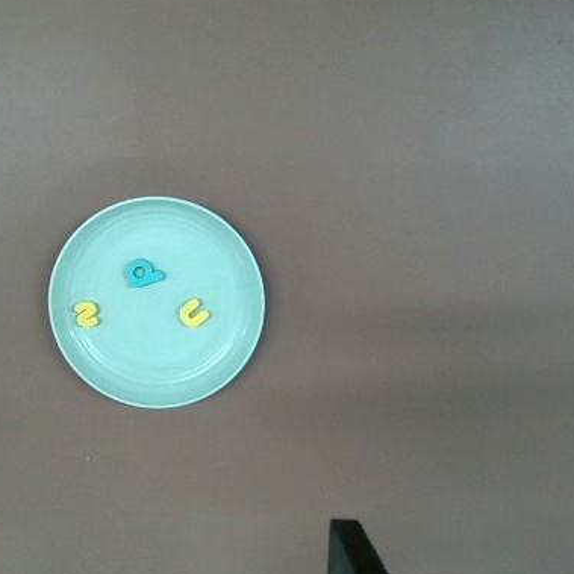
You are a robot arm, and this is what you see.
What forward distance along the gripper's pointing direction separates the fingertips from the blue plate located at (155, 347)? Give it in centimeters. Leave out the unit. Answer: 41
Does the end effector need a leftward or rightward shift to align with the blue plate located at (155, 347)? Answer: left
